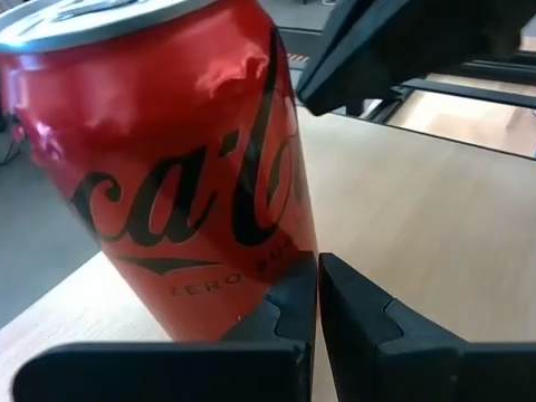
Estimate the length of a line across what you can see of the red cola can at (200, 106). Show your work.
True span ≈ 5.8 cm
Endpoints: (70, 206), (281, 45)
Apparent span = √((281 − 70)² + (206 − 45)²) = 265 px
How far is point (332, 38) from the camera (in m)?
0.13
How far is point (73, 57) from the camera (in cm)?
6.3
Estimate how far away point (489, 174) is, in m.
0.19
